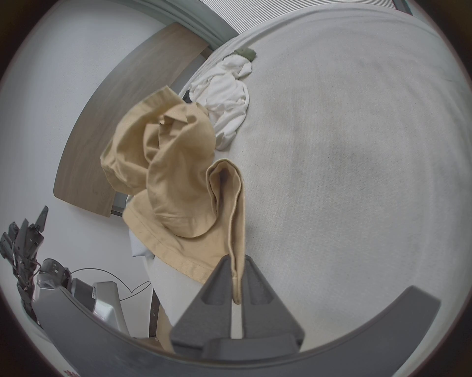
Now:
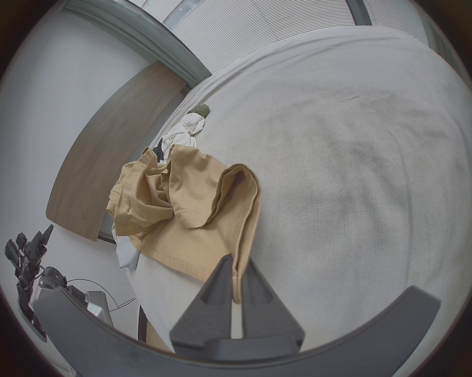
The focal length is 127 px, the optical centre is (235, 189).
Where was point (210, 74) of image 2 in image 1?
[237, 33]
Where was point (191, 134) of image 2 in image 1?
[236, 76]
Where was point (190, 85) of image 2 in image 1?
[213, 46]
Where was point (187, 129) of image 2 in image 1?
[230, 71]
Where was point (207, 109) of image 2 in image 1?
[253, 53]
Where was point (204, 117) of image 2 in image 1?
[250, 61]
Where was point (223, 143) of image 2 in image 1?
[305, 80]
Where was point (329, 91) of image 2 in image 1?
out of view
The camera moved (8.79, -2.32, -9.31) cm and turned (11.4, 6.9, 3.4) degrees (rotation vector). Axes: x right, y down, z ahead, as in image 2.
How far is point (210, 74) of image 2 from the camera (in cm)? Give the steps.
Same point in image 1: (237, 33)
Lens distortion: too large to triangulate
Depth ≈ 89.5 cm
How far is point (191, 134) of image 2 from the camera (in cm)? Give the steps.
Same point in image 1: (236, 76)
Lens distortion: too large to triangulate
Depth ≈ 34.0 cm
